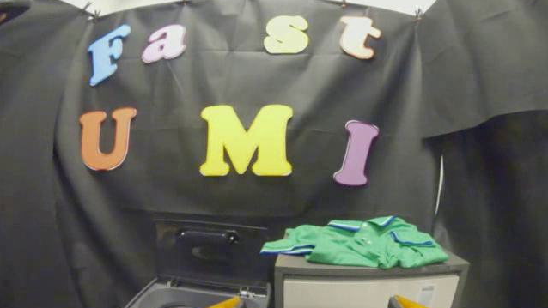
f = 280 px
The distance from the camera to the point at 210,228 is 0.76 meters.
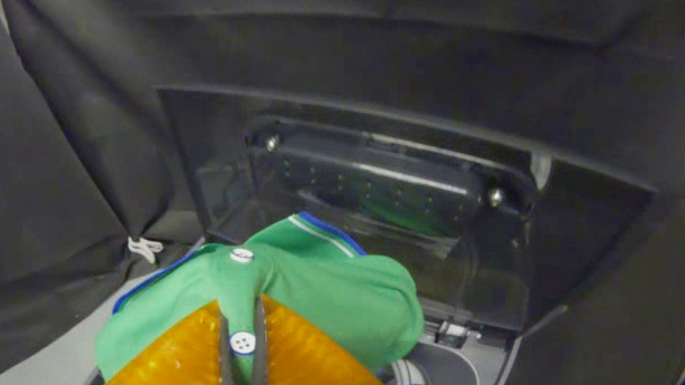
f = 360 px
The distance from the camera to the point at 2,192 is 0.68 meters.
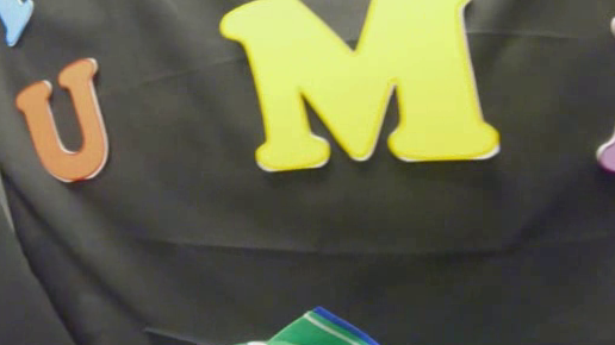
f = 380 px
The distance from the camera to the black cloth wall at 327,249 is 0.65 meters.
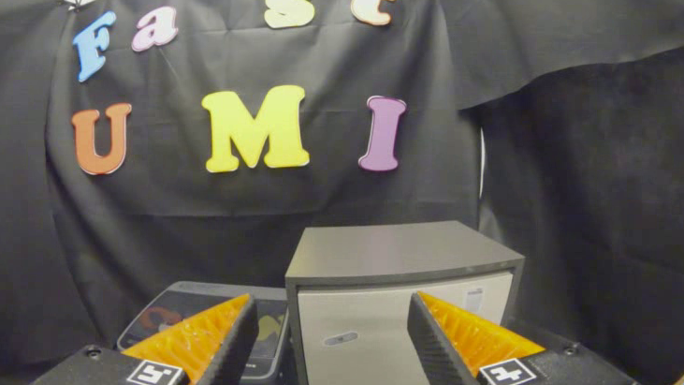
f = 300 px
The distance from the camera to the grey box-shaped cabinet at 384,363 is 0.47 meters.
